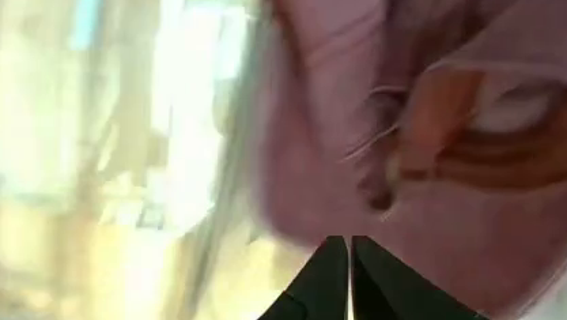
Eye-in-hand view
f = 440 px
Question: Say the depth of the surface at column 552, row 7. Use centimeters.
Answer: 13.7

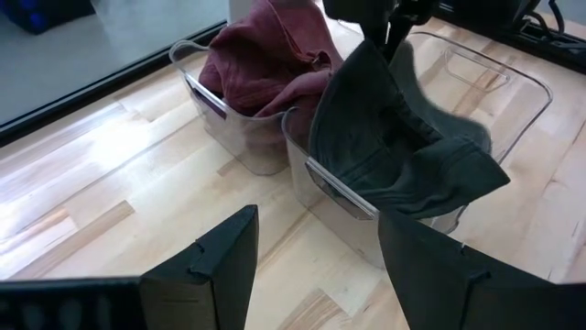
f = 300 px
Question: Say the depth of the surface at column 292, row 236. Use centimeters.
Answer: 31.5

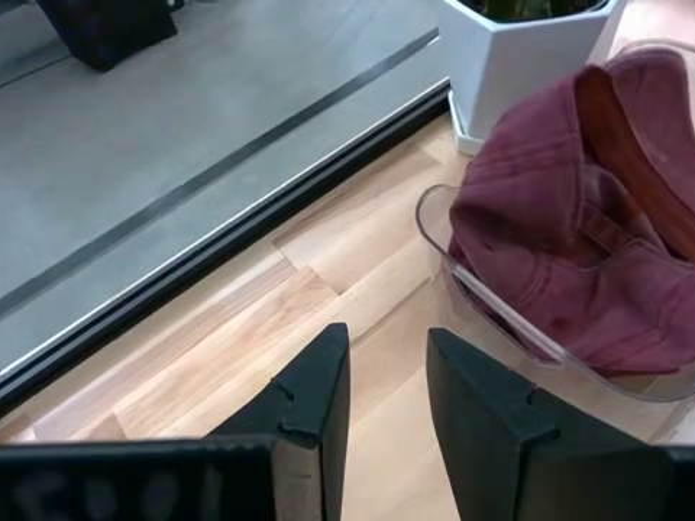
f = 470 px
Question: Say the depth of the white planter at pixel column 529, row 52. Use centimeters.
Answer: 33.3

